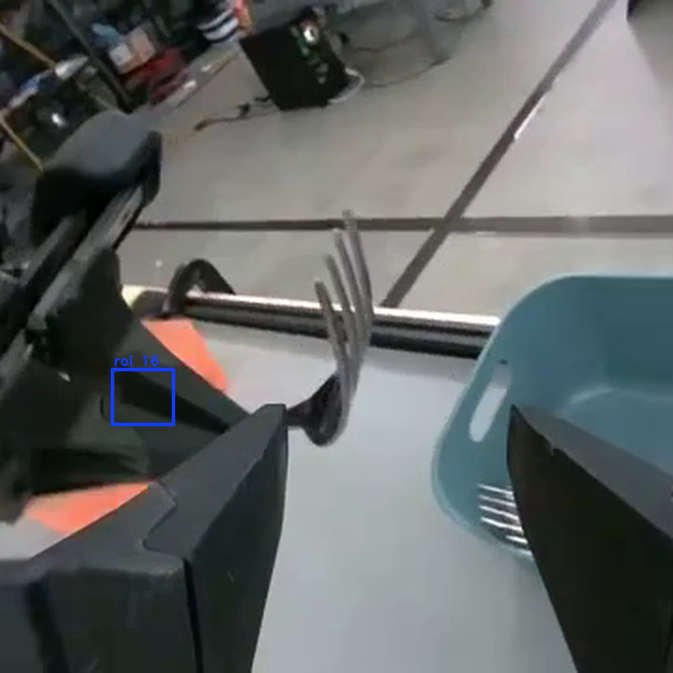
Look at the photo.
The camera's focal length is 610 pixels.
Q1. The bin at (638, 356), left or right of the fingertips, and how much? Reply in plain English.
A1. The sideways correction needed to align the end effector with the bin at (638, 356) is 140 millimetres to the right.

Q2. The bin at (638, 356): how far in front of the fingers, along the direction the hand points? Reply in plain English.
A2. Counting only the direction the gripper points, the bin at (638, 356) is ahead of the jaw tips by 200 millimetres.

